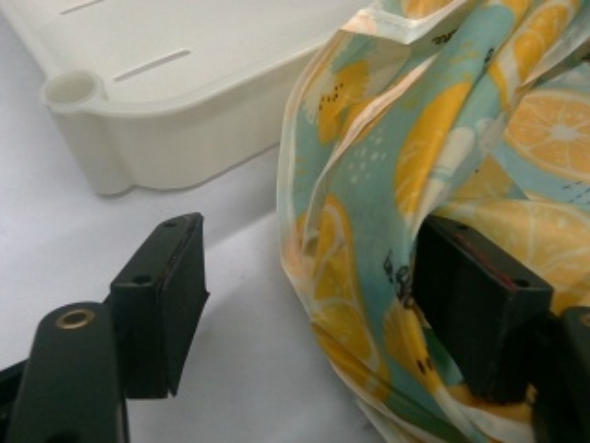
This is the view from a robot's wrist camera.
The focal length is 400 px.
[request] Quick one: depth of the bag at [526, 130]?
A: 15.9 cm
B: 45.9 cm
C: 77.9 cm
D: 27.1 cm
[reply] A
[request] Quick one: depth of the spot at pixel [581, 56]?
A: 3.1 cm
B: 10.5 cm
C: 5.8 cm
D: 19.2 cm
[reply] D
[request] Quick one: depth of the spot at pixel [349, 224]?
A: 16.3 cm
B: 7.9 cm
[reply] B
